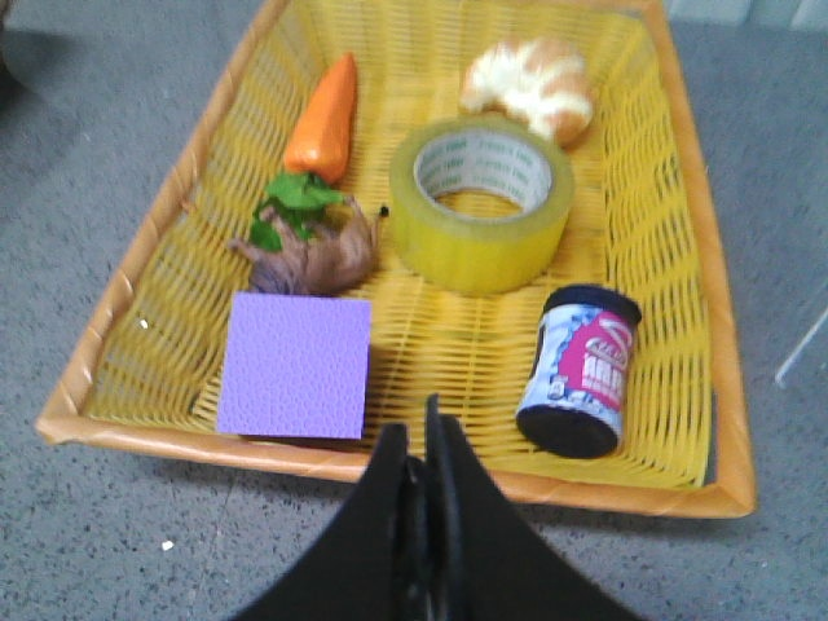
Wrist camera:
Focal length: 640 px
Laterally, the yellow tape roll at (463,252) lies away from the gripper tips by 1 in right.
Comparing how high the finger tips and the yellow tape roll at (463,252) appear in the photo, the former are lower.
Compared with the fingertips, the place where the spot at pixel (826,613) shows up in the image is lower.
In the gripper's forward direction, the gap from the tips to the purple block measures 6 in.
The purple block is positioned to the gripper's left.
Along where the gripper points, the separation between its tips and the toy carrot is 12 in.
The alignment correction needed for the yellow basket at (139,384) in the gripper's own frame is 5 in left and 3 in down.
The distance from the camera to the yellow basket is 12 in.
